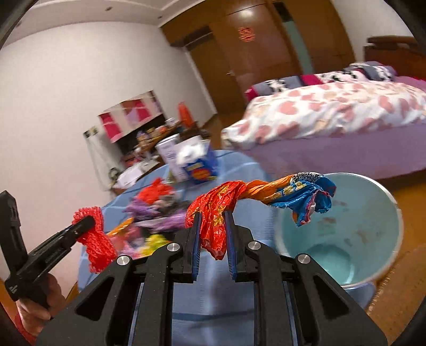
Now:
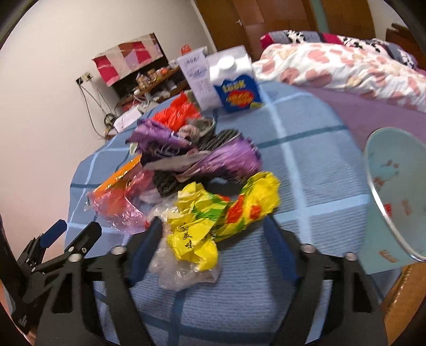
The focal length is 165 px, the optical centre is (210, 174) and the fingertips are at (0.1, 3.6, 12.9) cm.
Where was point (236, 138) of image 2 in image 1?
[182, 210]
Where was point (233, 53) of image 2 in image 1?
[191, 143]
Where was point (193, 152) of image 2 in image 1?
[159, 218]
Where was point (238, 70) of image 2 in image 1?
[195, 156]
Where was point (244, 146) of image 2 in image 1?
[186, 214]
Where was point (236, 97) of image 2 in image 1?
[198, 173]
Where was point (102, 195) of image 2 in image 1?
[111, 237]
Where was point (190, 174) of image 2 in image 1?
[156, 229]
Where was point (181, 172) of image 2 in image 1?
[153, 229]
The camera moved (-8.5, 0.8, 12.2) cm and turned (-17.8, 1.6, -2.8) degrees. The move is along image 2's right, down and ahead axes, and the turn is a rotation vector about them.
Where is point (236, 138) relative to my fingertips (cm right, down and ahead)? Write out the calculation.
Same point in image 1: (182, 210)
Lens distortion: small
Corrected for the turn = (182, 210) rotated by (17.8, -1.6, 2.8) degrees = (177, 157)
Parallax in x = 177 - 236 = -59 px
Pixels from centre = 177 - 210 = -33 px
Depth = (focal length * move right - pixels from centre * move ahead) / parallax = (165 * (-8.5) - (-33) * 12.2) / (-59) = (-1402.5 - (-402.6)) / (-59) = -999.9 / (-59) = 16.9 cm
Right of the camera = (x - centre x) * depth / focal length = (236 - 210) * 16.9 / 165 = 2.7 cm
Down from the camera = (y - centre y) * depth / focal length = (138 - 174) * 16.9 / 165 = -3.7 cm
From the fingertips = (right, down, depth) - fingertips = (2.7, -3.7, 16.9) - (0.1, 3.6, 12.9) = (2.6, -7.3, 4.0) cm
Between the fingers? no
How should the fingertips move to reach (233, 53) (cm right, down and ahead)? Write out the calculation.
Same point in image 1: (191, 143)
Lens distortion: too large to triangulate
Depth: about 21.6 cm
Right of the camera: about 3.7 cm
Down from the camera: about -19.9 cm
From the fingertips = (right, down, depth) - fingertips = (3.7, -19.9, 21.6) - (0.1, 3.6, 12.9) = (3.6, -23.5, 8.7) cm
Between the fingers? no
